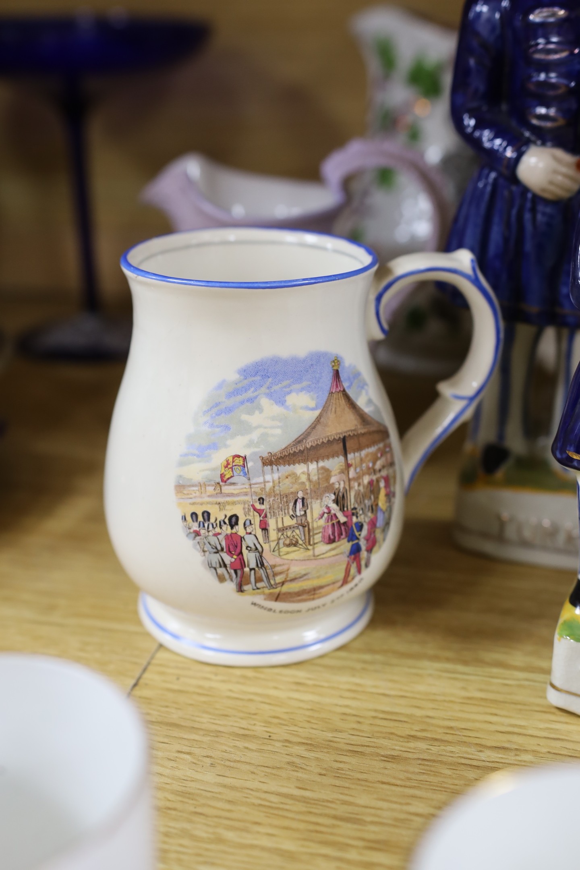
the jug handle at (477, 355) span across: 4.0 centimetres
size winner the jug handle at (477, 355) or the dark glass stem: The dark glass stem
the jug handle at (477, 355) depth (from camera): 43.2 centimetres
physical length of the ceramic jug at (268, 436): 12.2 centimetres
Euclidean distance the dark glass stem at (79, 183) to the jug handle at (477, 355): 31.5 centimetres
